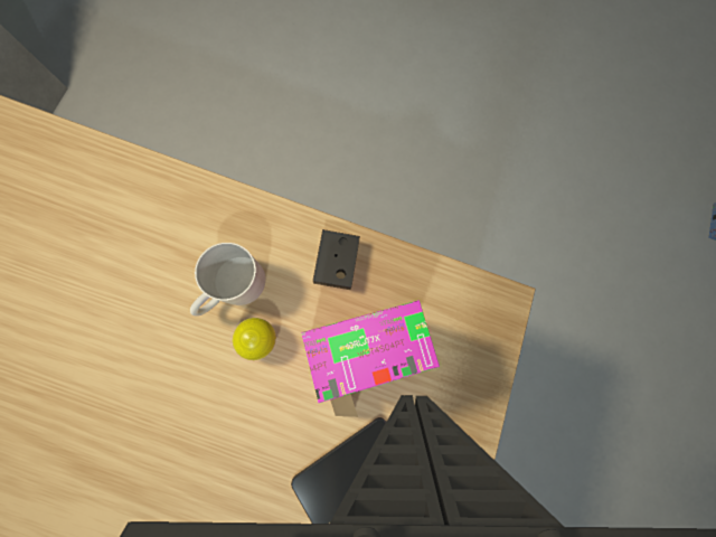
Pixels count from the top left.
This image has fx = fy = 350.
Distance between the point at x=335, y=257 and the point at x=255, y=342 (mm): 158
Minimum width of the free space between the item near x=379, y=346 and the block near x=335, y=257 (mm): 47
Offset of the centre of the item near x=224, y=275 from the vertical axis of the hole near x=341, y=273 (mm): 147
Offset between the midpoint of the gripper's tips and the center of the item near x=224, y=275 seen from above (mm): 190
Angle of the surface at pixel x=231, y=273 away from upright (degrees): 90
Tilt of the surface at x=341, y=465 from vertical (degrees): 90
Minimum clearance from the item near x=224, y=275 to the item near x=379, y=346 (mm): 93
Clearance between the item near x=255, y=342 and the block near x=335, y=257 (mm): 82
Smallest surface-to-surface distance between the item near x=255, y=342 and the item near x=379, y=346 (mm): 46
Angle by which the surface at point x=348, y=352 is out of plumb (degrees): 90
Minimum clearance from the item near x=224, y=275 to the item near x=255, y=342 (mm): 24
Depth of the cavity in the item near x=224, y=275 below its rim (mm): 73
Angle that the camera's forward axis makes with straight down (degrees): 12
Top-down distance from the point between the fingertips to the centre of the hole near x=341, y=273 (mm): 112
